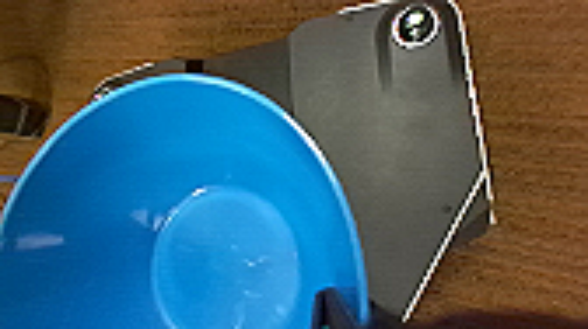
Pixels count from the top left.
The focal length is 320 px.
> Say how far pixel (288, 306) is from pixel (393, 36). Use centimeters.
37.4 cm
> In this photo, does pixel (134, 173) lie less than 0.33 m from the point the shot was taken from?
yes
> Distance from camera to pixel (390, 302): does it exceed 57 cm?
no
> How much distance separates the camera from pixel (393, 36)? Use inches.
16.3 in
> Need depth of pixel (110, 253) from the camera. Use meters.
0.172 m
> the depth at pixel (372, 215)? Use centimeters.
39.1 cm
